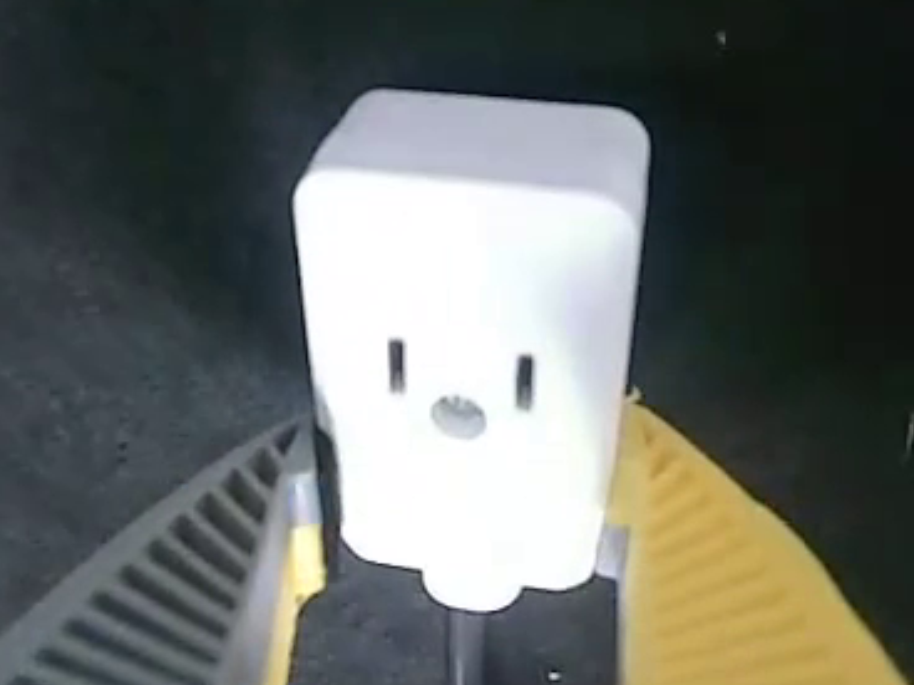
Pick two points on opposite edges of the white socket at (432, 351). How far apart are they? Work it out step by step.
Actual size: about 3.1 cm
Endpoints: (307, 341), (626, 367)
Size in pixels = sqrt((626 - 307)^2 + (367 - 341)^2) = 320 px
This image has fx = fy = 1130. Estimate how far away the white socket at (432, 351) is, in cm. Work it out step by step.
Depth = focal length * actual size / size in pixels = 1130 * 3.1 / 320 = 10.9 cm
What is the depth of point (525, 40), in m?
0.11
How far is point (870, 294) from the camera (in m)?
0.13
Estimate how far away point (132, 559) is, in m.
0.10
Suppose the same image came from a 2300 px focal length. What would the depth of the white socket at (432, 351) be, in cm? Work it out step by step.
Depth = focal length * actual size / size in pixels = 2300 * 3.1 / 320 = 22.3 cm
